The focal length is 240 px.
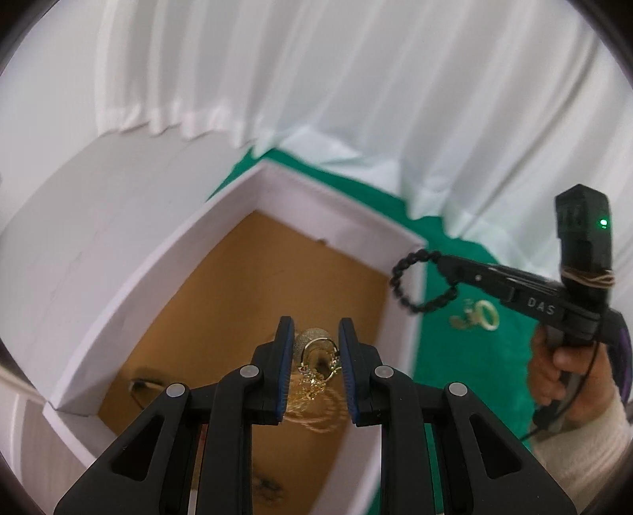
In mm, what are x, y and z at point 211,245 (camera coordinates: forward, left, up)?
(330, 151, 18)

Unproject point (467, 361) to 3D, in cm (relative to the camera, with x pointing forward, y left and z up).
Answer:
(35.2, -27.5, -18.5)

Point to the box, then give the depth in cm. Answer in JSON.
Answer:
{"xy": [233, 201], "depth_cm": 32.8}

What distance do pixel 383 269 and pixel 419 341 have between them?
13.5 cm

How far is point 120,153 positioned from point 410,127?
0.72 meters

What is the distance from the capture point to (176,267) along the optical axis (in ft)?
0.85

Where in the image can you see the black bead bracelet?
(421, 282)

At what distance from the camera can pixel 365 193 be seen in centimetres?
56.9

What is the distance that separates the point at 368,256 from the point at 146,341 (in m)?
0.35

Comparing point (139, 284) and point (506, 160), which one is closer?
point (139, 284)

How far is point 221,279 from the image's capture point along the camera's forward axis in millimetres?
313

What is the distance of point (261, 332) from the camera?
28.7 centimetres

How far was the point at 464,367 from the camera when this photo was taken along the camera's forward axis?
1.119ft

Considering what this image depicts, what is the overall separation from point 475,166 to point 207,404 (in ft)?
2.10

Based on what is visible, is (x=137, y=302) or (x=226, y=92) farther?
(x=226, y=92)

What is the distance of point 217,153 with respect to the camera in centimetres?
53.7

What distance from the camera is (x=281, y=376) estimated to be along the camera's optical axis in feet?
0.25

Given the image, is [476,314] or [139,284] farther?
[476,314]

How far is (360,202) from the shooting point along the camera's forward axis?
1.761 feet
